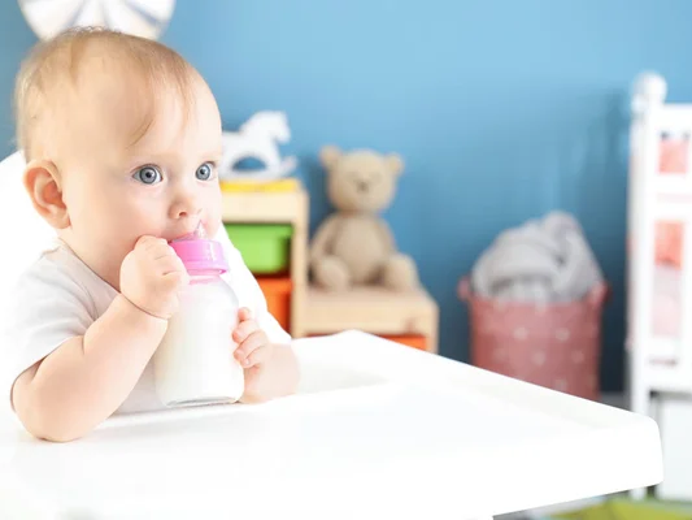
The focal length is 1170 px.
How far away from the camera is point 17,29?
9.17 feet

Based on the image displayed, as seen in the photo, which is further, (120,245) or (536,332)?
(536,332)

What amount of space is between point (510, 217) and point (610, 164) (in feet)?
0.95

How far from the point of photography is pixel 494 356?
2749 millimetres

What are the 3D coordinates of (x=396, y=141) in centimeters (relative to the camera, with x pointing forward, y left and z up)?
(294, -13, 30)

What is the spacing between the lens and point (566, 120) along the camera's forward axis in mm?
2974

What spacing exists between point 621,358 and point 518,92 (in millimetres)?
748

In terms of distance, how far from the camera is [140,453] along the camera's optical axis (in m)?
0.69

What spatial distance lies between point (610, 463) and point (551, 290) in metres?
2.05

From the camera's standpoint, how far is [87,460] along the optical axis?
2.23 ft

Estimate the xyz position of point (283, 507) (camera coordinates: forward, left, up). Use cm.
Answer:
(60, 3, -13)

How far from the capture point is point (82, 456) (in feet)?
2.26

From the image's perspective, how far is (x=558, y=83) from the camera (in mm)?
2964

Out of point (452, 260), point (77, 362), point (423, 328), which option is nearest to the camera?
point (77, 362)

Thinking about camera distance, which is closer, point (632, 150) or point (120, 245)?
point (120, 245)

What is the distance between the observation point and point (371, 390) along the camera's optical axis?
0.85 m

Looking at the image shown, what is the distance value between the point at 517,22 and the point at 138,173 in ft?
7.62

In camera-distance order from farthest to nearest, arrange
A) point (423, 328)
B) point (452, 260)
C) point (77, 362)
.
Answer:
1. point (452, 260)
2. point (423, 328)
3. point (77, 362)

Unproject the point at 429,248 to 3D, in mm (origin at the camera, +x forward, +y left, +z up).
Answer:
(2992, -213, 28)

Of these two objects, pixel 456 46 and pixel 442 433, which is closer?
pixel 442 433

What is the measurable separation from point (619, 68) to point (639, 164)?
2.06ft

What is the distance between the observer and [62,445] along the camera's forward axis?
0.71 m

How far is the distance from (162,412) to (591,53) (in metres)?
2.38
